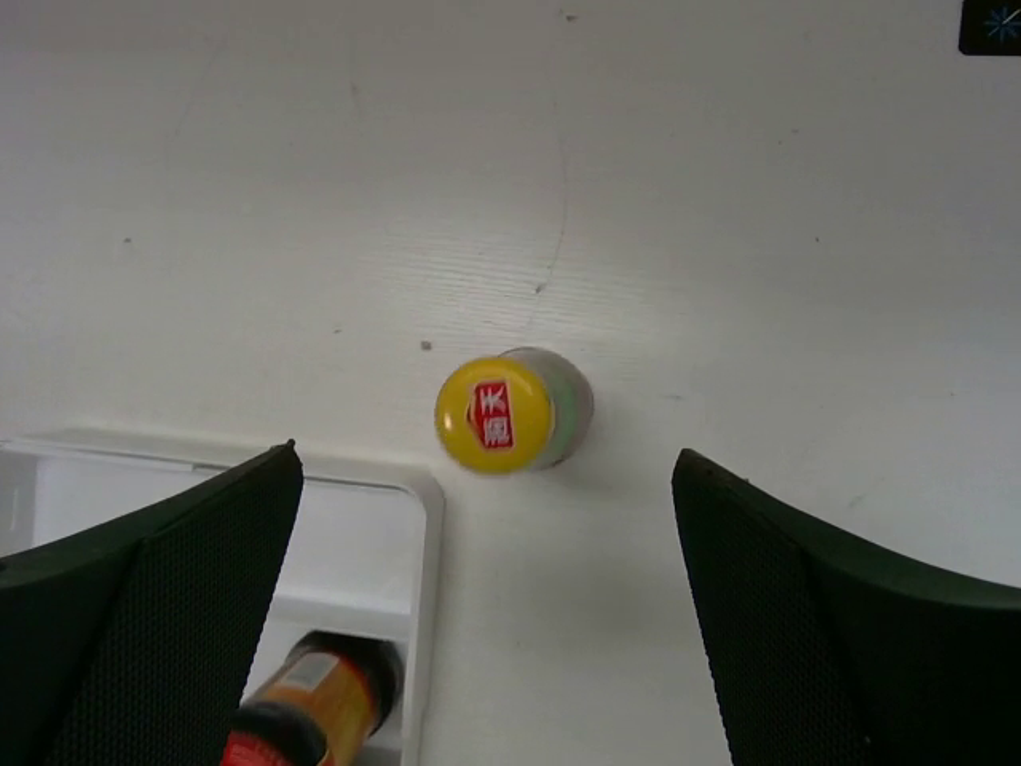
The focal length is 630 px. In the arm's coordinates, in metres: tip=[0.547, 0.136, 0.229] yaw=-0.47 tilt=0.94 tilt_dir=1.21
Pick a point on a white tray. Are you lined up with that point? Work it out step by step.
White tray: pixel (362, 554)
Going straight down, the gripper lands at: (499, 457)
Error right in the image ≈ -0.113 m
Error up in the image ≈ -0.070 m
Image right, in the arm's axes = (cos(yaw), sin(yaw)) = (cos(-0.47), sin(-0.47)) = (0.892, -0.453)
Image up, in the arm's axes = (-sin(yaw), cos(yaw)) = (0.453, 0.892)
Move = error right × image right + error up × image up = -0.113 × (0.892, -0.453) + (-0.070) × (0.453, 0.892) = (-0.133, -0.011) m
New position = tip + move = (0.547, 0.136) + (-0.133, -0.011) = (0.414, 0.125) m
Length of the move = √((-0.133)² + (-0.011)²) = 0.133 m
Lined up (within 0.02 m)? 0.133 ≥ 0.02, so no
